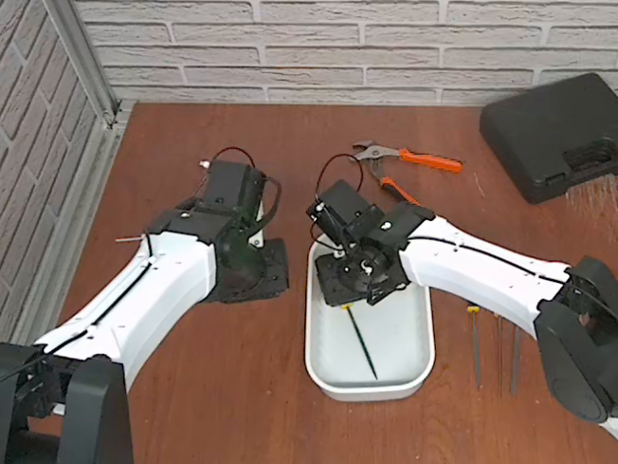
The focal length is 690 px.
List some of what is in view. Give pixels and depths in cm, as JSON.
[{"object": "black plastic tool case", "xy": [551, 139], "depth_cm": 112.7}]
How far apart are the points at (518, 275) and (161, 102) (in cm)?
84.9
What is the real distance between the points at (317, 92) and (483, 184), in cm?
35.7
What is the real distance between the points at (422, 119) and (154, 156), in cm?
46.7
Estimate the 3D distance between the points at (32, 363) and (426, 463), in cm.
53.1
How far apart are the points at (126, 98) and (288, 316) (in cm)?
56.4
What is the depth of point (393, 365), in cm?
91.9
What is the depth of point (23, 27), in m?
1.00
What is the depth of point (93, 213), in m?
1.09
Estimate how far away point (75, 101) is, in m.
1.17
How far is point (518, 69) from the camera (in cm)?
121.0
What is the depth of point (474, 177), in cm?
113.8
